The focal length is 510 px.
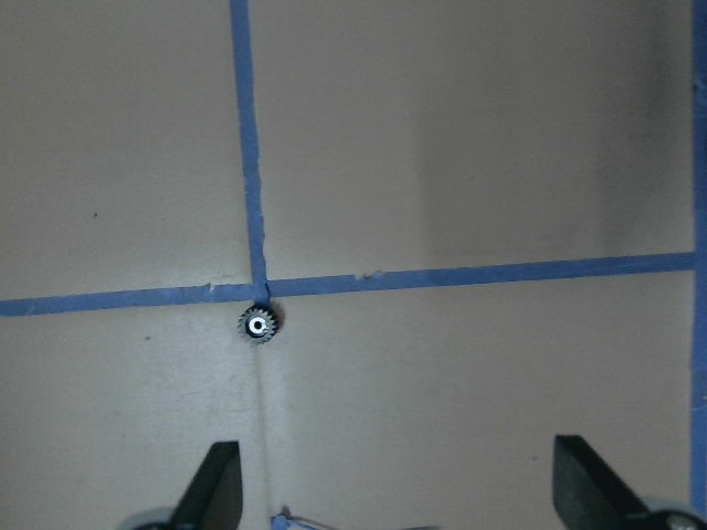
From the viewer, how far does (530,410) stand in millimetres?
297

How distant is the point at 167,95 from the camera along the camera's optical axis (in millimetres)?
288

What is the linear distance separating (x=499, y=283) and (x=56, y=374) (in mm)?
270

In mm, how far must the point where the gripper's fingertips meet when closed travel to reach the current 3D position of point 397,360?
139

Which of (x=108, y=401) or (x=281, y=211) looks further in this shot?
(x=108, y=401)

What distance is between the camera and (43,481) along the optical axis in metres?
0.321

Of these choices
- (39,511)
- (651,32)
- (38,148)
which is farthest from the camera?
(39,511)

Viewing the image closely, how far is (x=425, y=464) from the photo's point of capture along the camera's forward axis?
0.305 metres

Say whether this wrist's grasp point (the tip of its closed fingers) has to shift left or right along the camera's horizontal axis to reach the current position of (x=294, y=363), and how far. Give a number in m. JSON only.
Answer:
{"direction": "left", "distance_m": 0.048}

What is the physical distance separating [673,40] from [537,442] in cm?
23.2

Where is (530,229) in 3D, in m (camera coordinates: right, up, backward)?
(0.097, 0.020, -0.285)

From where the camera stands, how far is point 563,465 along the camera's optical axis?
0.449ft

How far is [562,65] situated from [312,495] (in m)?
0.284

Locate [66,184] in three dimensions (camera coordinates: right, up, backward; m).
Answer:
(-0.168, 0.047, -0.297)

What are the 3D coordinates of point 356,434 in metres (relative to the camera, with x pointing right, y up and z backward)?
(0.000, -0.101, -0.305)

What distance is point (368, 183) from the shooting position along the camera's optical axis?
28.7cm

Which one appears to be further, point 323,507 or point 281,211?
point 323,507

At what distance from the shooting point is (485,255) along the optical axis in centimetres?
28.8

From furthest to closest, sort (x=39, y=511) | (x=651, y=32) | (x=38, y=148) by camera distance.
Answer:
(x=39, y=511) → (x=38, y=148) → (x=651, y=32)

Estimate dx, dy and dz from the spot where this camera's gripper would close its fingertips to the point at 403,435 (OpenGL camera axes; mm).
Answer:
(17, -43, -143)

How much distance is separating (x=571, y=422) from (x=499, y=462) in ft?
0.156

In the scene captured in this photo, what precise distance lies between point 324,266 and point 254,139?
0.266 ft

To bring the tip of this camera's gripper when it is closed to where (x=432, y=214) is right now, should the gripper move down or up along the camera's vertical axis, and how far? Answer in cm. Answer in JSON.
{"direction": "up", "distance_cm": 8.6}

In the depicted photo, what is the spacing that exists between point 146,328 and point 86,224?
0.229 ft

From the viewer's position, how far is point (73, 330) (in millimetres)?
308

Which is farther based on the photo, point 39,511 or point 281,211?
point 39,511

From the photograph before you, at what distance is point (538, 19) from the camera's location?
0.890ft
